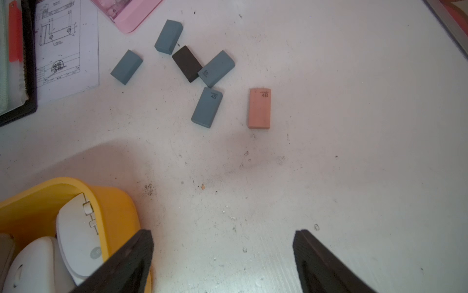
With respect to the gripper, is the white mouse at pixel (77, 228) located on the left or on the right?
left
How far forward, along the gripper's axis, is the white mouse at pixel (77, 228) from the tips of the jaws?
4.7 centimeters
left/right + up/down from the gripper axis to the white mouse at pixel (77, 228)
left by 15.0 centimeters; down by 5.2 centimeters
